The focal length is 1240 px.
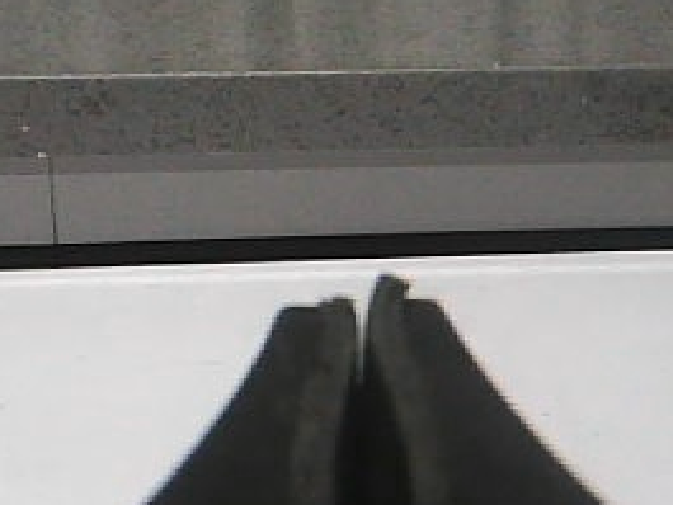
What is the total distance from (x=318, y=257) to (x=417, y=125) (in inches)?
3.33

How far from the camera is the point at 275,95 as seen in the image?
1.826 ft

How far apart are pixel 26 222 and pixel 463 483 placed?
52.0 cm

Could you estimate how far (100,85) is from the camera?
55.0cm

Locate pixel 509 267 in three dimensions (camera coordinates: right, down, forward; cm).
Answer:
(8.1, 0.7, 59.1)

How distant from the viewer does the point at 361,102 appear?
22.08 inches

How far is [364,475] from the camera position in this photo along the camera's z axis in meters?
0.111

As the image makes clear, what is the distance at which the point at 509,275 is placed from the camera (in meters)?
0.583

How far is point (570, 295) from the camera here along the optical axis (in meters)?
0.566

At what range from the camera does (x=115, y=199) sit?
58.0 cm

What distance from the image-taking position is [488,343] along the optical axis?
20.84 inches

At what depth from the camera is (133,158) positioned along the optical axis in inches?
22.35

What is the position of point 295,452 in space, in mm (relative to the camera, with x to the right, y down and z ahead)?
(-3, 14, 92)

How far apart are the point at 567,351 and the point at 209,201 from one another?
0.179 meters

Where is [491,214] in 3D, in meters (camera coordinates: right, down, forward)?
(0.075, -0.018, 0.600)

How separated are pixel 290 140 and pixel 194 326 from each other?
0.094 meters

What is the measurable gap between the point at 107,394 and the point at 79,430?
0.078ft

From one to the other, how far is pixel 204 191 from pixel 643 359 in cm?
21.1
